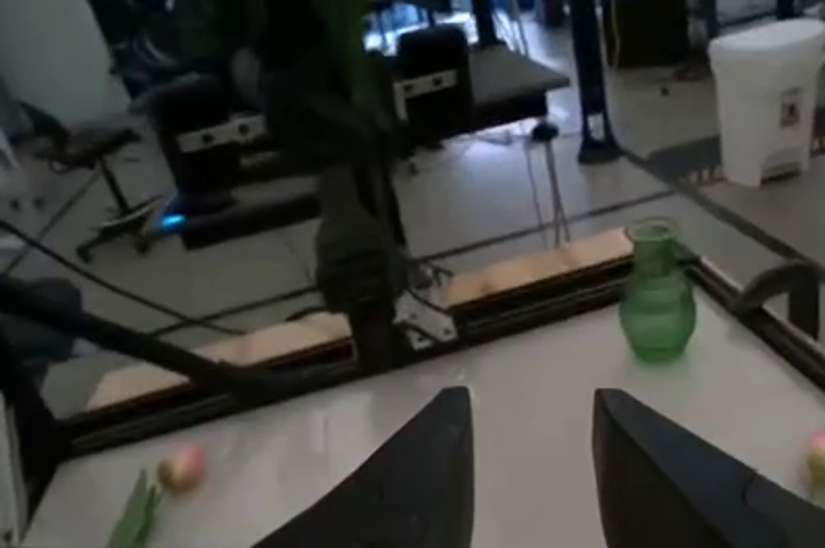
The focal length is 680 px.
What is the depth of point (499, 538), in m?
0.519
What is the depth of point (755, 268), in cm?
242.6
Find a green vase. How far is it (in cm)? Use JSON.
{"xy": [655, 297], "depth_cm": 63.3}
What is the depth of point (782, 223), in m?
2.680
